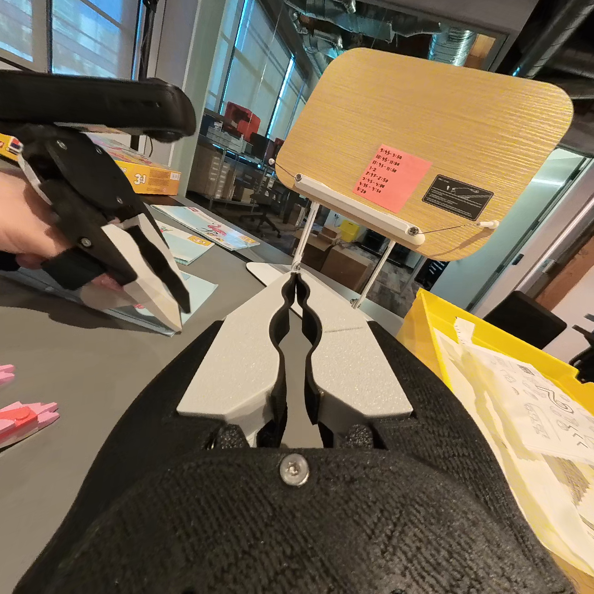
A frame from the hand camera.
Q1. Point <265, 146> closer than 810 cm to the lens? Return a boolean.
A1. True

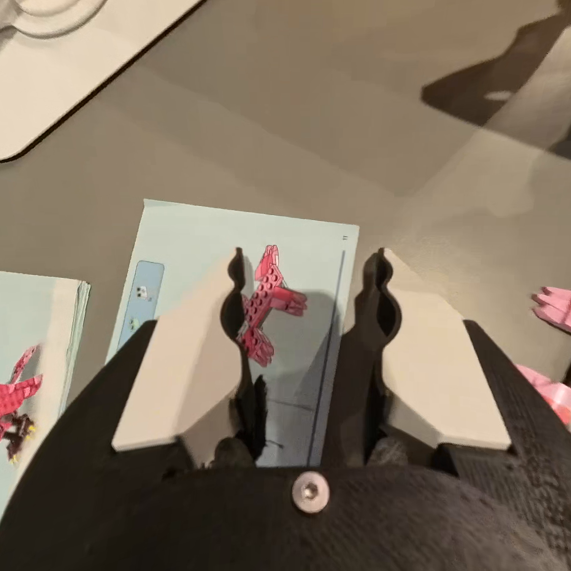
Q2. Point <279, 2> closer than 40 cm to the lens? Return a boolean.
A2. True

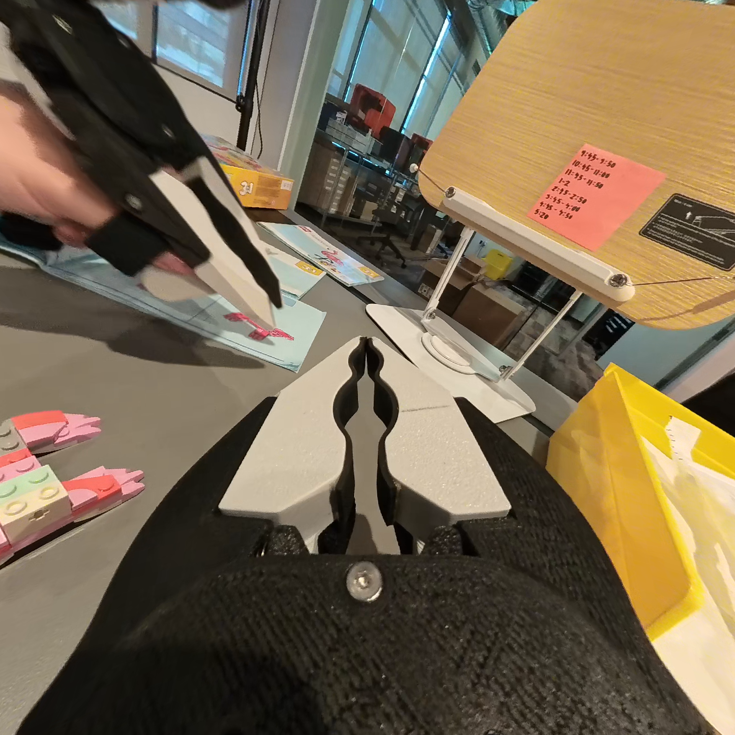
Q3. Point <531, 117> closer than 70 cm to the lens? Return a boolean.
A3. True

